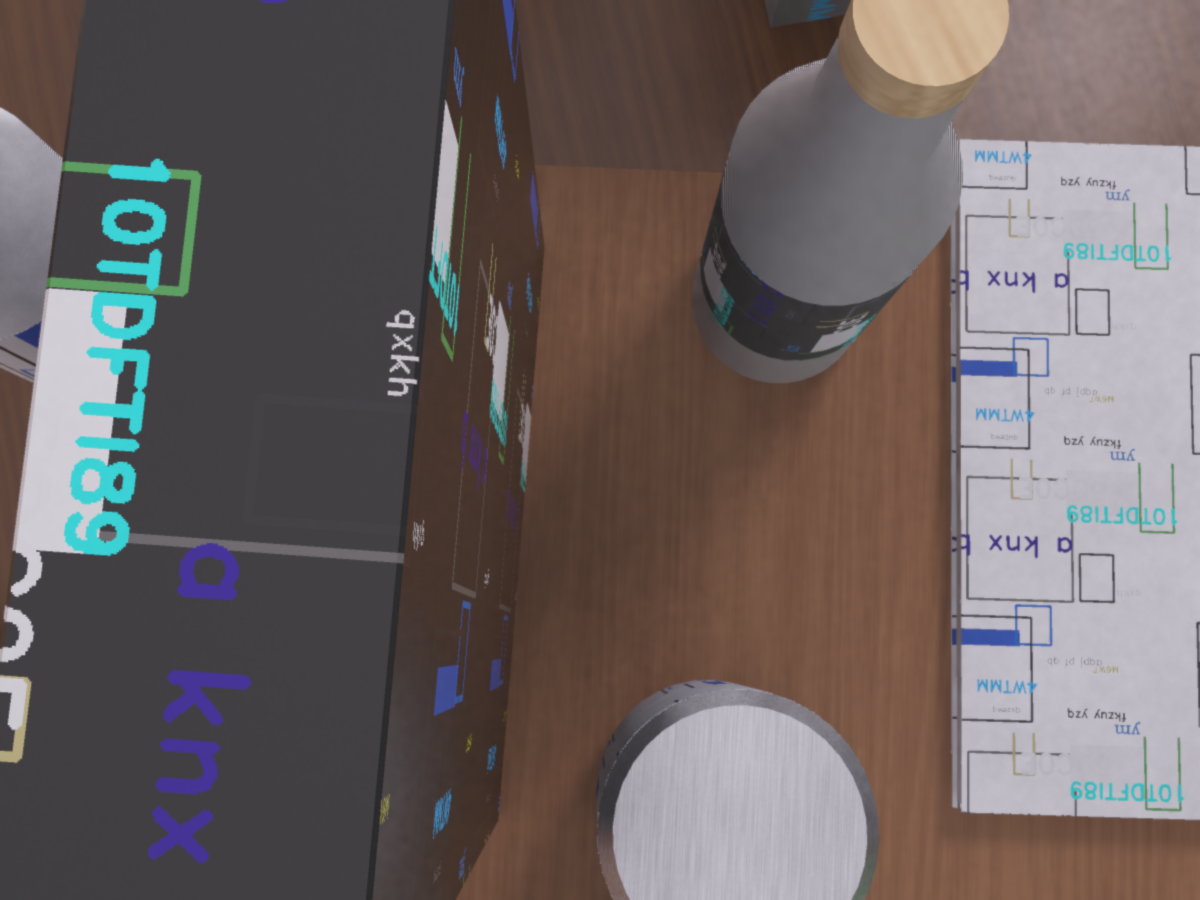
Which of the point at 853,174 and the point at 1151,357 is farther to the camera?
the point at 1151,357

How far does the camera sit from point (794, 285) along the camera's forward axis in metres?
0.375

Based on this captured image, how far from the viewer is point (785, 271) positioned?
14.48 inches

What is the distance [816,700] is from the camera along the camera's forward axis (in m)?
0.486

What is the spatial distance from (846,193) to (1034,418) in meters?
0.184

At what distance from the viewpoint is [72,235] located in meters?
0.205

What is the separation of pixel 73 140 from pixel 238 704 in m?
0.084

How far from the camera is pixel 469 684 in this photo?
32.4 centimetres

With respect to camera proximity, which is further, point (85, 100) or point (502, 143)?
point (502, 143)

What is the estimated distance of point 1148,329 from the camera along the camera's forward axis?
0.490m

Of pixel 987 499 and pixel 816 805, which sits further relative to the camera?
pixel 987 499

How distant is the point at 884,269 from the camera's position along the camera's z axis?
1.180 ft

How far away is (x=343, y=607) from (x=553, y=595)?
294 millimetres

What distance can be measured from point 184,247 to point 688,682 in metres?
0.304

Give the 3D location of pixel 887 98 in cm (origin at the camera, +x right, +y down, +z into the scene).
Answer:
(5.7, -6.9, 28.4)

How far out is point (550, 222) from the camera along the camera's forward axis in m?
0.508

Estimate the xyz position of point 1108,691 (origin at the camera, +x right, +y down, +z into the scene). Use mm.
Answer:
(167, 80, 473)
